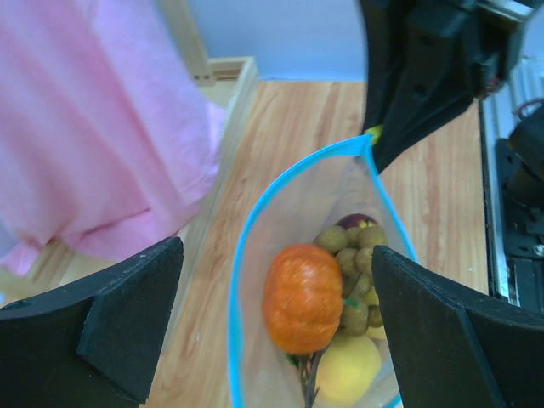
The real-world width of the orange pumpkin-like fruit is close to 6cm.
